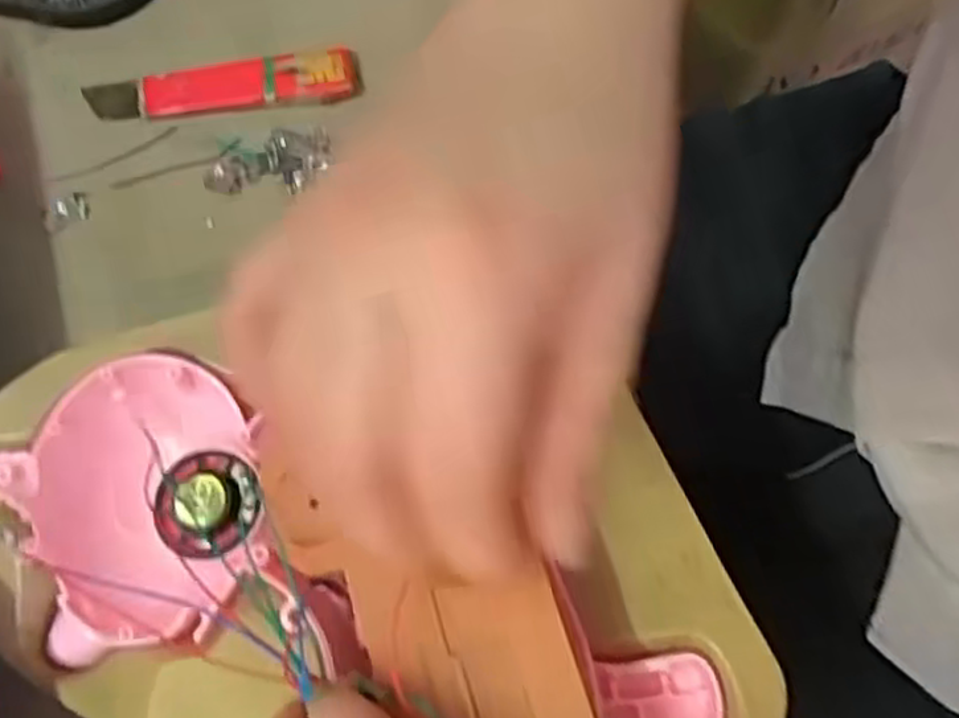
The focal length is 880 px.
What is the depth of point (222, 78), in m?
0.338
